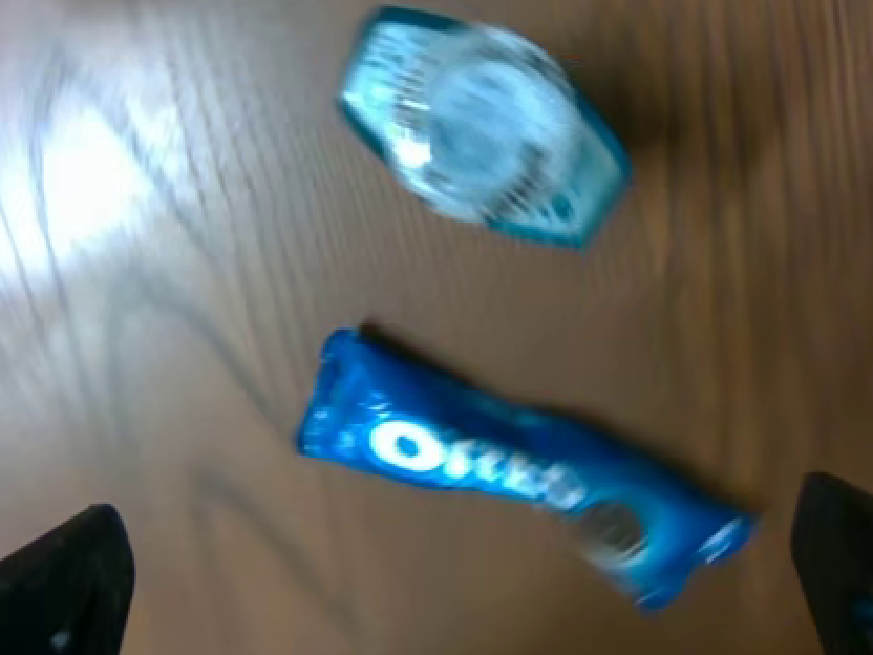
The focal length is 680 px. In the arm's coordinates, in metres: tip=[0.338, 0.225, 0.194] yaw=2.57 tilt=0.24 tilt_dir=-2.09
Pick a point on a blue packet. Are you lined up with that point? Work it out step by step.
Blue packet: pixel (412, 427)
Spot straight below the gripper: (450, 286)
Gap right in the image ≈ -0.014 m
Gap up in the image ≈ -0.052 m
Image right, in the arm's axes = (cos(yaw), sin(yaw)) = (cos(2.57), sin(2.57)) = (-0.841, 0.541)
Image up, in the arm's axes = (-sin(yaw), cos(yaw)) = (-0.541, -0.841)
Move = gap right × image right + gap up × image up = -0.014 × (-0.841, 0.541) + (-0.052) × (-0.541, -0.841) = (0.040, 0.036) m
New position = tip + move = (0.338, 0.225) + (0.040, 0.036) = (0.378, 0.261) m
Length of the move = √(0.040² + 0.036²) = 0.054 m
Lined up (within 0.02 m)? 0.054 ≥ 0.02, so no
